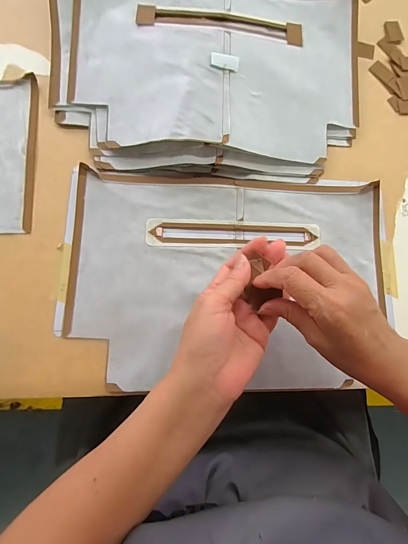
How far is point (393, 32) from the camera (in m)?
0.430
